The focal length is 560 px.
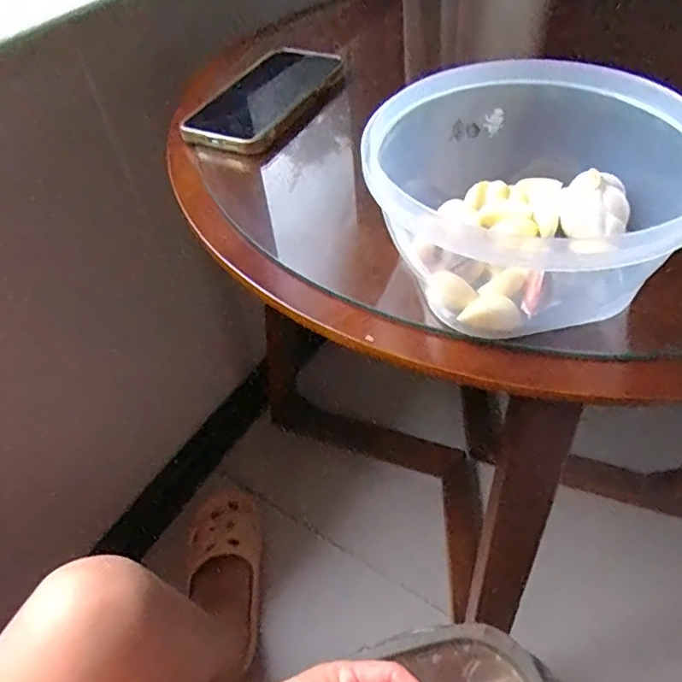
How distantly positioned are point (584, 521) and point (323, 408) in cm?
43.6

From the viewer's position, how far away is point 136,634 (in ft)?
1.145

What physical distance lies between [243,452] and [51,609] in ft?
2.033

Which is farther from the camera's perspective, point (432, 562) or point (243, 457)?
point (243, 457)

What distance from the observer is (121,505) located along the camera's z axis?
82.1cm

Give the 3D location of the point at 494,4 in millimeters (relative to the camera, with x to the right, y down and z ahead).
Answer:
(213, -467, 778)

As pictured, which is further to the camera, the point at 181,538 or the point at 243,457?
the point at 243,457

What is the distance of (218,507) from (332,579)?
20.4 centimetres

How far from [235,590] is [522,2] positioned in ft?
2.855

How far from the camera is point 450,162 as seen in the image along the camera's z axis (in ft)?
1.107

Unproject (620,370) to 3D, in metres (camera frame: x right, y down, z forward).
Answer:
(0.133, 0.014, 0.266)

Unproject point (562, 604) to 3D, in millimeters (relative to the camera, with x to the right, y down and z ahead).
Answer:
(304, 361, 768)

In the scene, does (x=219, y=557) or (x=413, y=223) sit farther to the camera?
(x=219, y=557)

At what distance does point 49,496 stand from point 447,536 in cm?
54.1

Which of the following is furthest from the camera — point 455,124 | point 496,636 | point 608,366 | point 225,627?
point 225,627

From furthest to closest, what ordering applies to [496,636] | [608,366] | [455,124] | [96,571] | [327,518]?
1. [327,518]
2. [496,636]
3. [96,571]
4. [455,124]
5. [608,366]

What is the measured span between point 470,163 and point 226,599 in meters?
0.624

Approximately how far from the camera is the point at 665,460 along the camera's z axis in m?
0.792

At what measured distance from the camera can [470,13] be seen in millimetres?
799

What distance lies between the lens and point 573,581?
78.2cm

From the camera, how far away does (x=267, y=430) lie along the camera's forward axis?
0.966m

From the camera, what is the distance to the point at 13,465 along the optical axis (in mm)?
649

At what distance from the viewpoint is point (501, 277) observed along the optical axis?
0.280 meters
